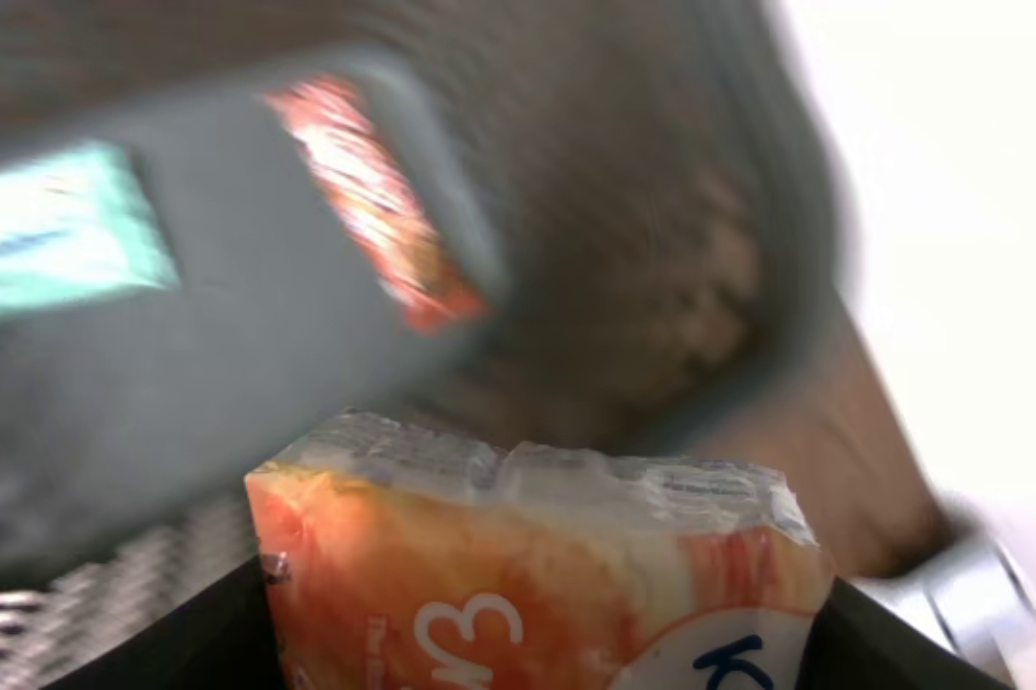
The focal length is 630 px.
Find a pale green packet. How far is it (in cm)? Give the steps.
Location: (35, 238)
Edge pixels: (9, 169), (42, 306)
Apparent span = √((42 - 9)² + (306 - 169)²) = 141 px
Actual span ≈ 7.4 cm
Distance from the camera = focal length × actual span / apparent span = 630 × 7.4 / 141 = 33.1 cm
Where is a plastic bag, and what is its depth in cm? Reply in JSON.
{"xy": [547, 568], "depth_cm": 6.2}
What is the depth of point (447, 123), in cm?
43.4
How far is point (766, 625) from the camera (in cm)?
6.4
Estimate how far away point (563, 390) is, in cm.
49.7
